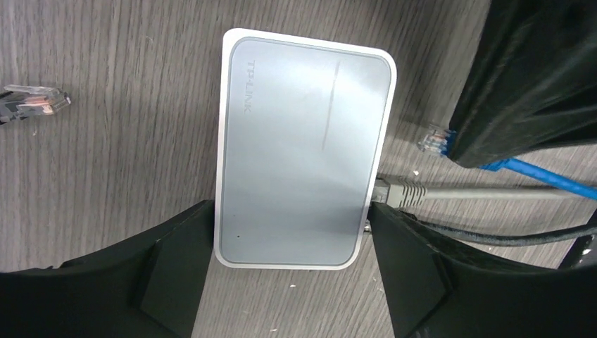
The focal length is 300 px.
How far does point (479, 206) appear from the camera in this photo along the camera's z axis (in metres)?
0.176

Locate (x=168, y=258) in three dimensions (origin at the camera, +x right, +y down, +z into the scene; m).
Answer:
(-0.041, 0.028, 0.095)

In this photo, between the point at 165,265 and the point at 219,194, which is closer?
the point at 165,265

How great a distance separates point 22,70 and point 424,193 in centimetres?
19.4

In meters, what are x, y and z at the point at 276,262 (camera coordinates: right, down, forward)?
(-0.010, 0.044, 0.143)

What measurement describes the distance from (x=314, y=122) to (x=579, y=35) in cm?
8.0

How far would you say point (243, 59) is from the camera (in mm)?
112

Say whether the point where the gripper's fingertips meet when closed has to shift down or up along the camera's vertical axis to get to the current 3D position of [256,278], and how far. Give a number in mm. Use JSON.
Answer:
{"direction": "down", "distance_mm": 44}

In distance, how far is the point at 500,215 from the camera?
18.1cm

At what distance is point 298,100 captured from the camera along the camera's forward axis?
0.392 ft

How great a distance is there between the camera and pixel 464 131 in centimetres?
11.9

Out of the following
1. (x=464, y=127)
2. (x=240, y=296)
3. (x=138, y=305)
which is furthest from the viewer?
(x=240, y=296)

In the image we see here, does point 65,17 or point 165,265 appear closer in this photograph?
point 165,265

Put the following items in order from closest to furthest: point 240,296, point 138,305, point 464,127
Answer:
point 138,305 < point 464,127 < point 240,296

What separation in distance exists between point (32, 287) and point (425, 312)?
0.091m

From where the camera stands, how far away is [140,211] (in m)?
0.150

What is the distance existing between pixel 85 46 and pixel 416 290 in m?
0.155

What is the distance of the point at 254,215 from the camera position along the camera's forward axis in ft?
0.439

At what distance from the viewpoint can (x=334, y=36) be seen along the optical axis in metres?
0.135

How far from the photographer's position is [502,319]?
2.24 inches

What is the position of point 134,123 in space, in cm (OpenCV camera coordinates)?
(-7.4, -2.1, 13.6)

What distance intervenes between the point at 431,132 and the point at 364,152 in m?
0.034

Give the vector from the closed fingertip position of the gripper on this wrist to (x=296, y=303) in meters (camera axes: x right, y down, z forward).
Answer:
(0.002, 0.063, 0.033)

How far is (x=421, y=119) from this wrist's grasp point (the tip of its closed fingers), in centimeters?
7.9

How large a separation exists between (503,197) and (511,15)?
0.396 feet

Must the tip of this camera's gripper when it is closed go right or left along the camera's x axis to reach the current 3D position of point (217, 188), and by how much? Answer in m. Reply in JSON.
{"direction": "left", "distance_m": 0.031}
